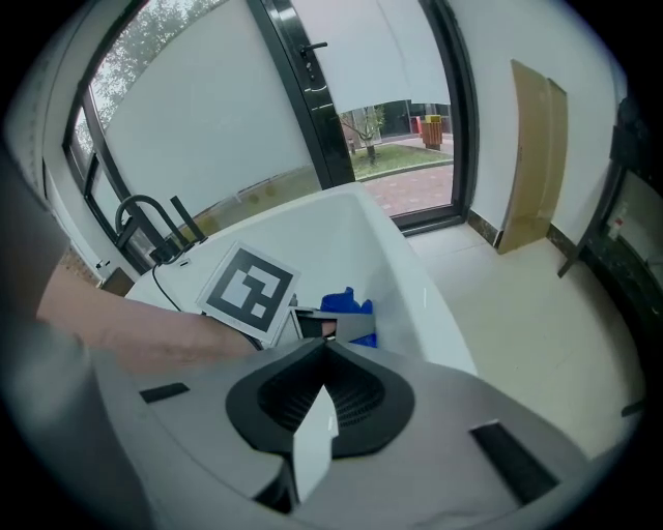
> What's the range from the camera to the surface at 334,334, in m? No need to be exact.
About 0.16 m from the camera.
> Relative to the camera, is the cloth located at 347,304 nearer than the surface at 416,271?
no
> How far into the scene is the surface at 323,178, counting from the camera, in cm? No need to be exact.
The surface at 323,178 sits about 75 cm away.
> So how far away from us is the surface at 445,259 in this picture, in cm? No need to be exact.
Roughly 74 cm from the viewpoint.
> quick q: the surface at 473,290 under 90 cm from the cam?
yes
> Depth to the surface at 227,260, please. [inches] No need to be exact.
It's 5 in away.
